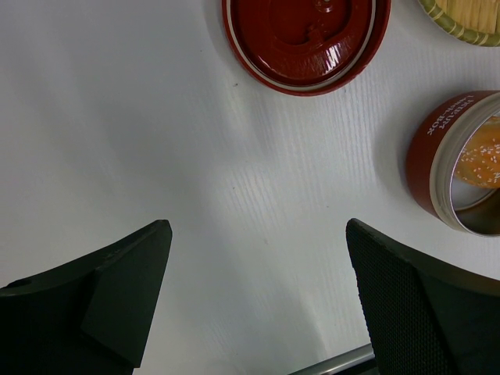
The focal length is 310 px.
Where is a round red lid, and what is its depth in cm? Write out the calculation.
Location: (304, 30)
Edge pixels: (231, 48), (378, 48)
Size in pixels = 378 - 231 = 147 px
True size ≈ 10.7 cm
Distance = focal length × true size / size in pixels = 310 × 10.7 / 147 = 22.6 cm
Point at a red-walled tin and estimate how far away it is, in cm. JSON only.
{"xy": [428, 159], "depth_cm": 23.9}
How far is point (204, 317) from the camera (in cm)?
29.0
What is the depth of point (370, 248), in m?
0.117
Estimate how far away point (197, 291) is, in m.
0.279
